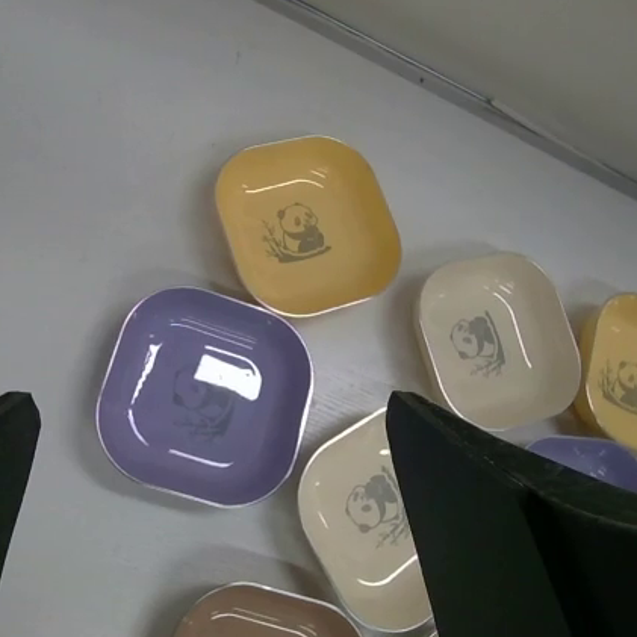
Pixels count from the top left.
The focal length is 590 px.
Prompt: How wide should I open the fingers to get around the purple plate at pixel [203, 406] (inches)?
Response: 5.8 inches

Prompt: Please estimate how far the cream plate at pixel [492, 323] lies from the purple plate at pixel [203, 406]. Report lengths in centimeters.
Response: 27.2 centimeters

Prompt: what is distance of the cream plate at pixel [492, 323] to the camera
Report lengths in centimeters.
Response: 52.2 centimeters

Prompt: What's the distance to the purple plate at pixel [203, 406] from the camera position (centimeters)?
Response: 43.9 centimeters

